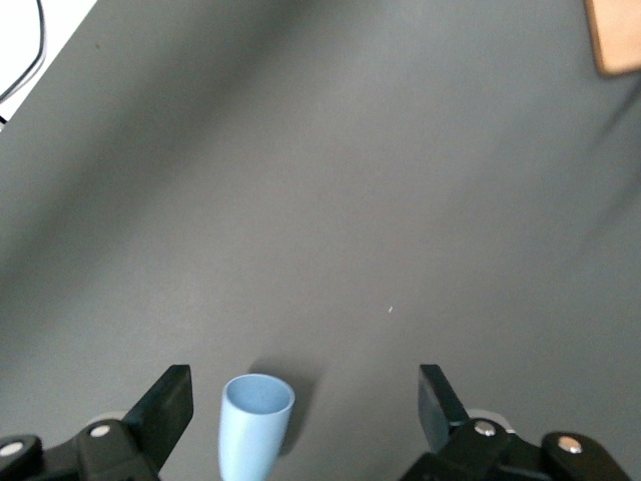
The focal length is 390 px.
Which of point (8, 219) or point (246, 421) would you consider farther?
point (8, 219)

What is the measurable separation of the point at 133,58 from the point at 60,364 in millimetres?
388

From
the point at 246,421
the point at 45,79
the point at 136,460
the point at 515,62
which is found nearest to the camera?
the point at 136,460

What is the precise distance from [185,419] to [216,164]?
0.36 meters

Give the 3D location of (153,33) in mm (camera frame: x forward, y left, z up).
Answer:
(453, 200, 246)

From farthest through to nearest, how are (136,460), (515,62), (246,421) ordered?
(515,62), (246,421), (136,460)

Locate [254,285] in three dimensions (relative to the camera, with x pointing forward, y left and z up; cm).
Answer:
(46.3, 8.1, -5.1)

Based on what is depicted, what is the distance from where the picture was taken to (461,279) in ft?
1.47

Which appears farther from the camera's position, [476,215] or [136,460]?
[476,215]

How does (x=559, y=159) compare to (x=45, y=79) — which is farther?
(x=45, y=79)

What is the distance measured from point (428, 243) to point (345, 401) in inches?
8.41

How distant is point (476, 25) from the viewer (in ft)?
1.41

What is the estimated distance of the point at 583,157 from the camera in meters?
0.43

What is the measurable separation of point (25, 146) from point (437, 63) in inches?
19.76

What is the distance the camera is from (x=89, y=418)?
48.5 cm

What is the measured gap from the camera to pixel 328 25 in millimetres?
440

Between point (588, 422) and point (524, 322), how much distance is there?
14.0cm

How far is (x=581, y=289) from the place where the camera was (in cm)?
44.0

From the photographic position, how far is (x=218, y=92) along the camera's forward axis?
1.484 ft

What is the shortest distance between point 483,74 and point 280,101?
0.23 m

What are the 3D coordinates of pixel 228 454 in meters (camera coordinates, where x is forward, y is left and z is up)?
(0.391, 0.096, -0.216)

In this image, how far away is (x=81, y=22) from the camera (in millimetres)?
457

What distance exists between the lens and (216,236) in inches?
18.21
